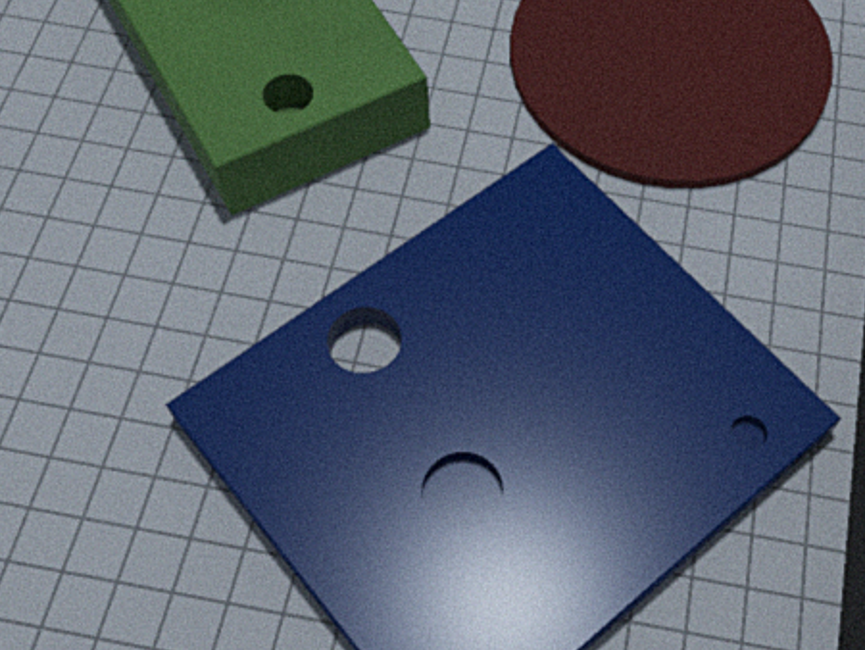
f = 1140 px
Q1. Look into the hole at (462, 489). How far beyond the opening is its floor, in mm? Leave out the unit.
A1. 5

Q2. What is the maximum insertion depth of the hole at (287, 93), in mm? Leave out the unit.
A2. 12

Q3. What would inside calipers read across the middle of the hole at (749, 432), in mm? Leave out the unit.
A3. 9

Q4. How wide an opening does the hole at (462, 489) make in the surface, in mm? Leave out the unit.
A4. 19

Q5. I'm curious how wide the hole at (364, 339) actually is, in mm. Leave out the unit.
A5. 18

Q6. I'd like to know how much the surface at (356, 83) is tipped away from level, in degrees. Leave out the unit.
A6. 0

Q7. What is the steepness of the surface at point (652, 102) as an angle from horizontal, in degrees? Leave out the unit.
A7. 0

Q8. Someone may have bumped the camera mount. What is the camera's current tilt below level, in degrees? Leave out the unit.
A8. 62

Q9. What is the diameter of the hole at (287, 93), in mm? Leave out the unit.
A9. 13

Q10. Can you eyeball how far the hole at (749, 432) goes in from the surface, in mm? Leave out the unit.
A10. 3

